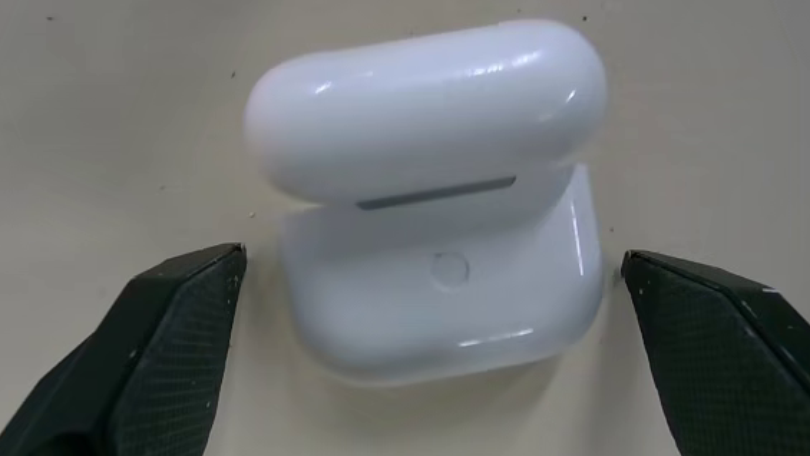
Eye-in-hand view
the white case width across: 5.1 cm
